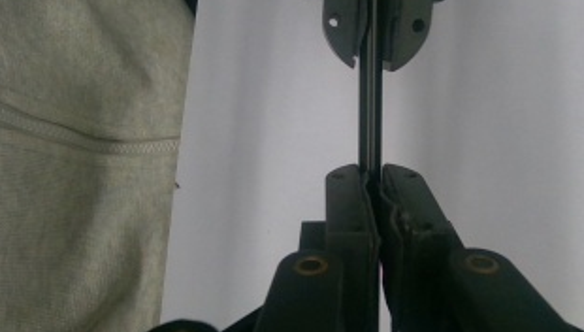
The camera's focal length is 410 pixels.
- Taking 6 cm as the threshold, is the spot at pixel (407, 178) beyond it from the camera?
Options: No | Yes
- Yes
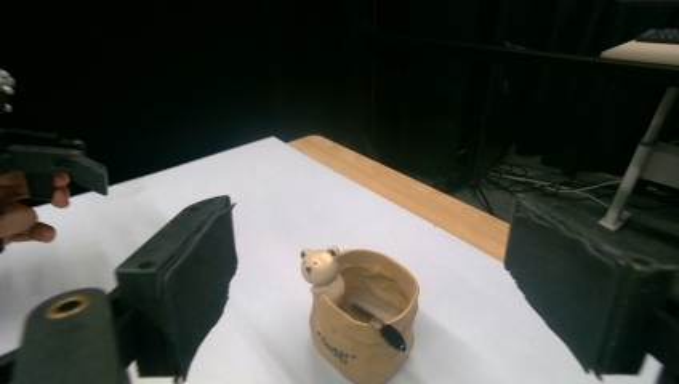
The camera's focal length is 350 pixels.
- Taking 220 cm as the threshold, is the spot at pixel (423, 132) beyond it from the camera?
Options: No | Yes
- No
